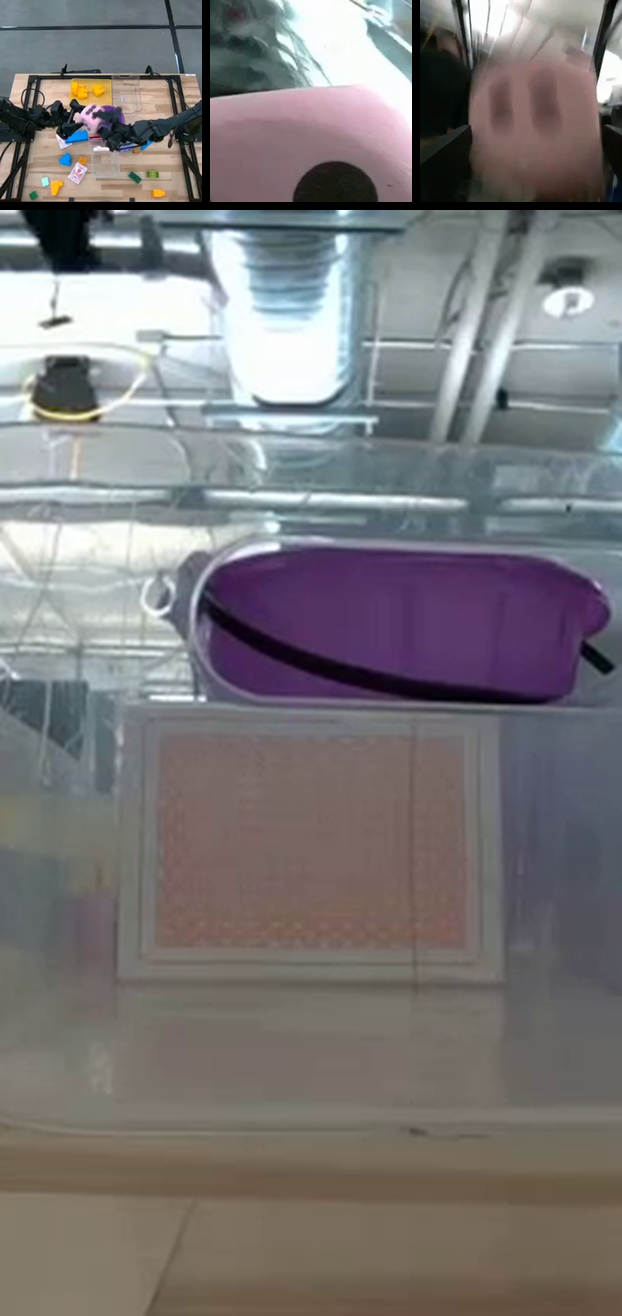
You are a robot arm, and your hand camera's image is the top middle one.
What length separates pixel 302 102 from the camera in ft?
0.268

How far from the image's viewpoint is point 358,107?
0.084 m

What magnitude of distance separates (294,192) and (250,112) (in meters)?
0.020

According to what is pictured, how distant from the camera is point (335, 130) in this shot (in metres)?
0.079

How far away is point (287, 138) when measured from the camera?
7.7 cm

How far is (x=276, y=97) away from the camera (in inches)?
3.22

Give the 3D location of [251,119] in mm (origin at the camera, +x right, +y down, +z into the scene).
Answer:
(-13, 4, 78)

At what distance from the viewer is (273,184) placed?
7.5 centimetres

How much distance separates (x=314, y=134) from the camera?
78 millimetres

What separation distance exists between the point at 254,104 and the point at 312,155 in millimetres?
17

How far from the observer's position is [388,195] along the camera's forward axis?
7.9 cm

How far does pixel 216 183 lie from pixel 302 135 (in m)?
0.021

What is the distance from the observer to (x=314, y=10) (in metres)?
4.131

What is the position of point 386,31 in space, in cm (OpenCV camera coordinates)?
(77.3, -74.1, 424.2)

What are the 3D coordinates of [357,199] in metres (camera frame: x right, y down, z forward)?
(0.009, 0.020, 0.077)

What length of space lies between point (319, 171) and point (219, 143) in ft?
0.072
